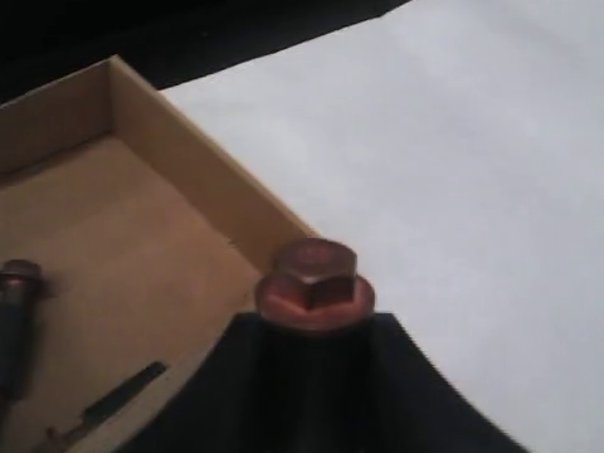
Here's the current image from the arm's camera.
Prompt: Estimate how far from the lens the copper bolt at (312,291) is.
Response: Roughly 4.0 inches

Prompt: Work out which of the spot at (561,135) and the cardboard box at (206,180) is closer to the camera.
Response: The cardboard box at (206,180)

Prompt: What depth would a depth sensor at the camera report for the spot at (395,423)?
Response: Roughly 3.3 inches

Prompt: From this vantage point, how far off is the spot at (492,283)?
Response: Roughly 12.6 inches

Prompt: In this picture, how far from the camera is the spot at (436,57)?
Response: Roughly 16.9 inches

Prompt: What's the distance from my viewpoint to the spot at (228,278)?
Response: Roughly 11.4 inches

